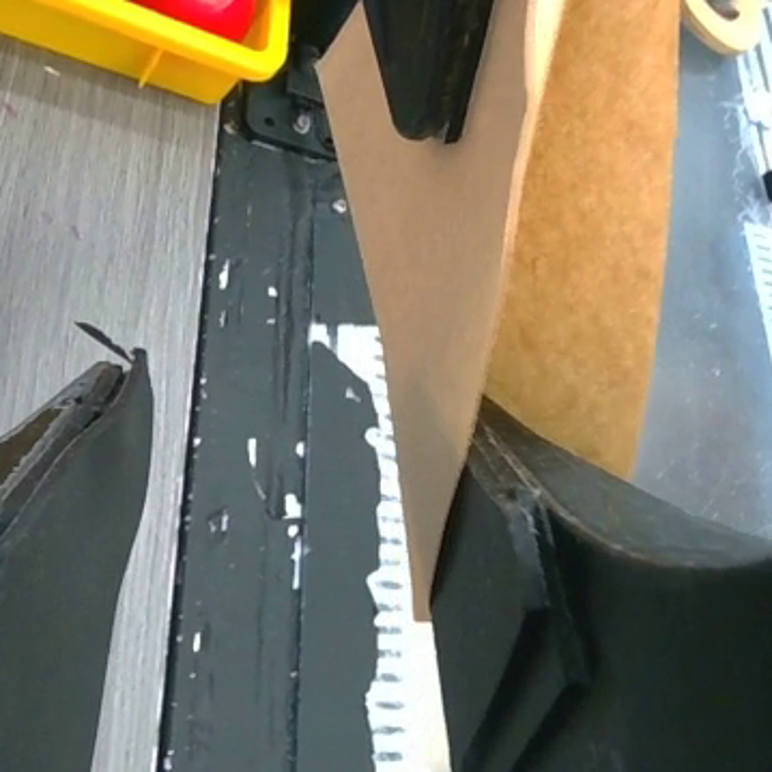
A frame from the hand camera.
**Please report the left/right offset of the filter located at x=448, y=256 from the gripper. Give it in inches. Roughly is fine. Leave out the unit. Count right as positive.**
1

